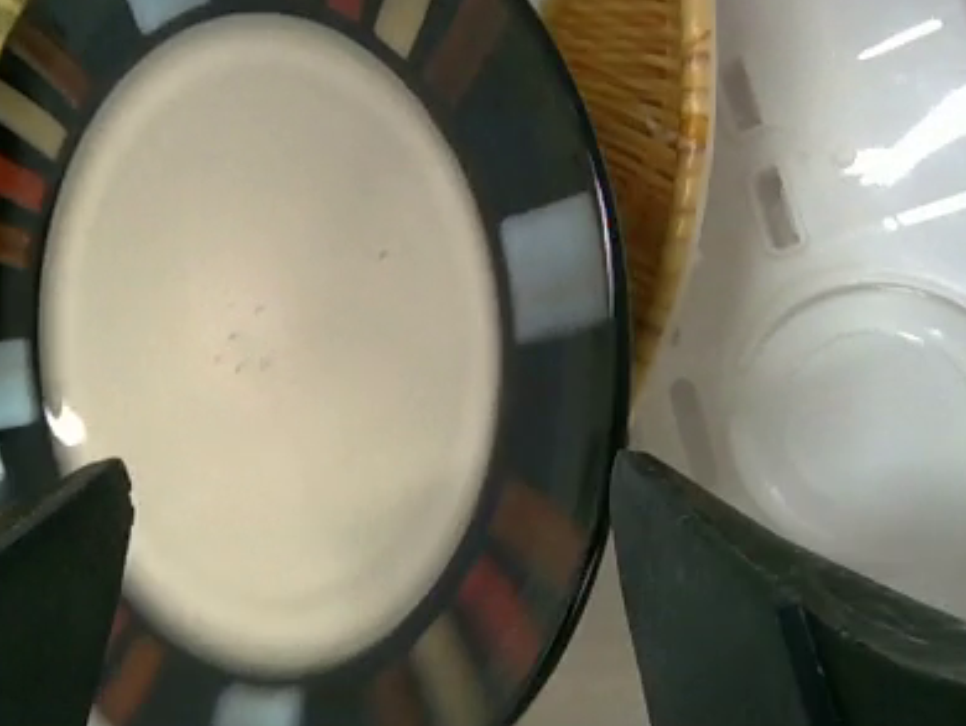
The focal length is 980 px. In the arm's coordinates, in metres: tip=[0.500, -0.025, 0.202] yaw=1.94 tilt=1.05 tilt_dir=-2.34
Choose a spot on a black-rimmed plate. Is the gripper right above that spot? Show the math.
Black-rimmed plate: pixel (286, 236)
Where the gripper would land: (552, 455)
Offset right in the picture ≈ -0.079 m
Offset up in the picture ≈ 0.053 m
Picture right, in the arm's axes = (cos(yaw), sin(yaw)) = (cos(1.94), sin(1.94)) = (-0.361, 0.933)
Picture up, in the arm's axes = (-sin(yaw), cos(yaw)) = (-0.933, -0.361)
Move = offset right × picture right + offset up × picture up = -0.079 × (-0.361, 0.933) + 0.053 × (-0.933, -0.361) = (-0.021, -0.093) m
Goal = tip + move = (0.500, -0.025) + (-0.021, -0.093) = (0.479, -0.118) m
Distance to move = √((-0.021)² + (-0.093)²) = 0.095 m
Lined up (within 0.02 m)? 0.095 ≥ 0.02, so no
